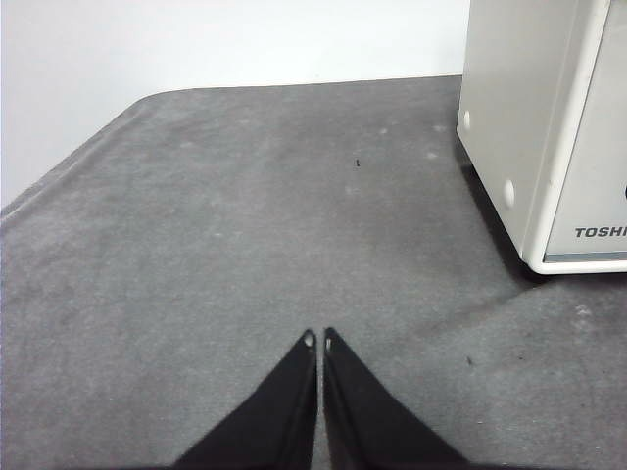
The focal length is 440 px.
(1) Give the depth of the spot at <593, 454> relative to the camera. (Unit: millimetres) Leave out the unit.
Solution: 204
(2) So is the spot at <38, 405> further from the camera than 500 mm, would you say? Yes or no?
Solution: No
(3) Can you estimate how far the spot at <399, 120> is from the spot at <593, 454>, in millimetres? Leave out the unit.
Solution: 423
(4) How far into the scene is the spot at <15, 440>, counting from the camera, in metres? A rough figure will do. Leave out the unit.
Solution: 0.23
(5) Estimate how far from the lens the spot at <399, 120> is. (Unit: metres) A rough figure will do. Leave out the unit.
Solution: 0.55
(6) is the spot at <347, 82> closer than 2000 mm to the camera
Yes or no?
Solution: Yes
